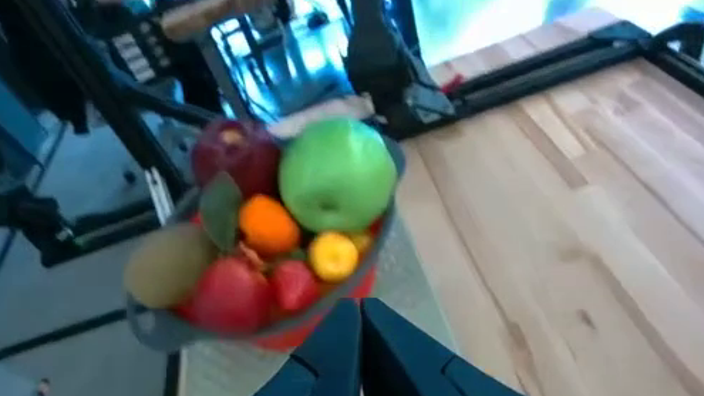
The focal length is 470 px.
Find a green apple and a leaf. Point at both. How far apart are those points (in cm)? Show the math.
Green apple: pixel (336, 170), depth ≈ 28.6 cm
Leaf: pixel (222, 198), depth ≈ 30.6 cm
Difference across the image ≈ 7.6 cm
Depth difference = 30.6 − 28.6 = 2.0 cm
Straight-line distance = √(difference across the image² + depth difference²) = √(7.6² + 2.0²) = 7.9 cm
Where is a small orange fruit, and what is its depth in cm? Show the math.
Location: (270, 230)
Opposite edges: (247, 200), (284, 252)
Span in the image = √((284 − 247)² + (252 − 200)²) = 64 px
True span ≈ 4.3 cm
Distance = focal length × true span ÷ span in the image = 470 × 4.3 ÷ 64 = 31.6 cm
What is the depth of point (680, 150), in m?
0.541
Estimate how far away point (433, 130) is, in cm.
71.6
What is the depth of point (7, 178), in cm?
71.1
